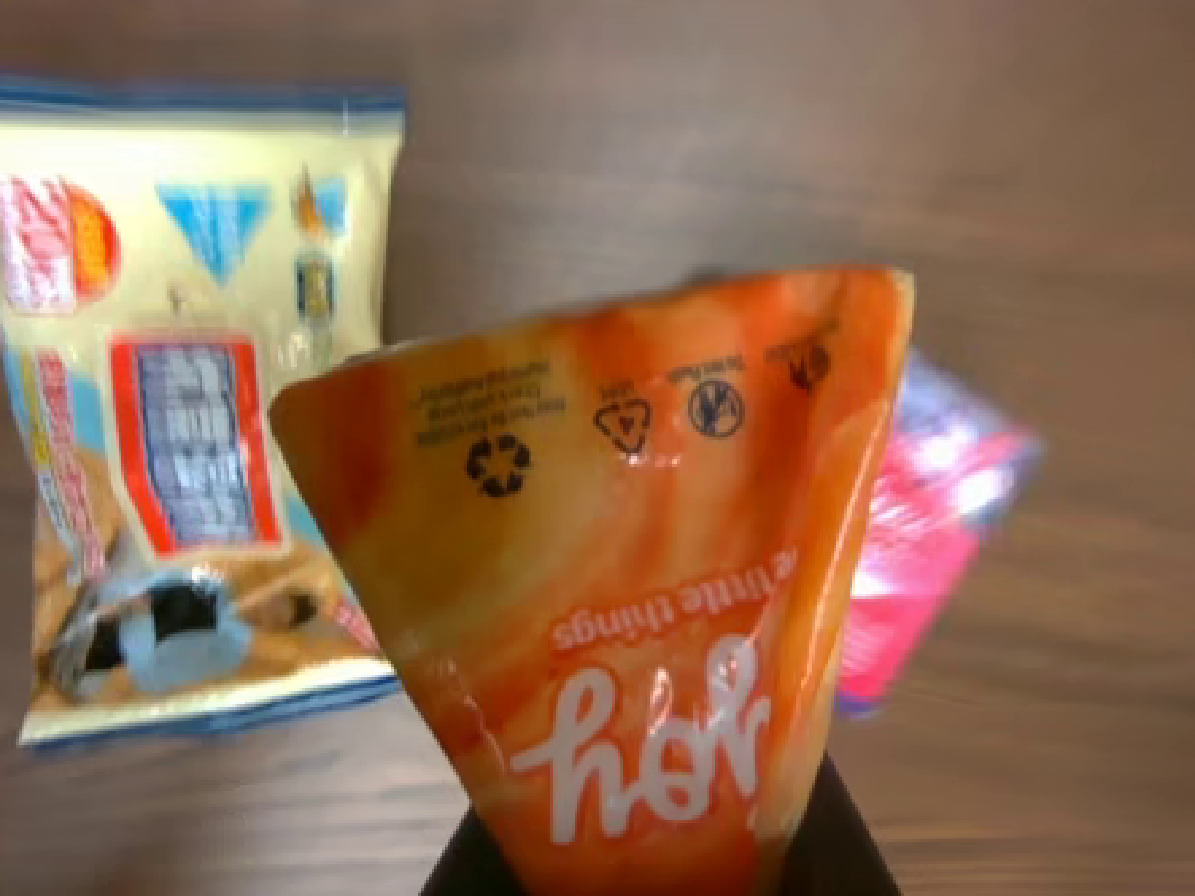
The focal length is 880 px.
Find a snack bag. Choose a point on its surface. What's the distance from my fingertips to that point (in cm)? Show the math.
Where the fingertips would meet: at (629, 798), depth: about 9.5 cm
Snack bag: at (182, 203), depth: about 26.4 cm
Ahead = object depth - fingertip depth = 26.4 - 9.5 = 16.9 cm
Right of the fingertips: about -13.8 cm
Down from the fingertips: about -12.0 cm
Distance = sqrt(ahead^2 + right^2 + down^2) = sqrt(16.9^2 + (-13.8)^2 + (-12.0)^2) = 24.9 cm
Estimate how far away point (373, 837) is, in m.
0.375
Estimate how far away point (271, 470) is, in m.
0.288
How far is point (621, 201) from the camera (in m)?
0.320
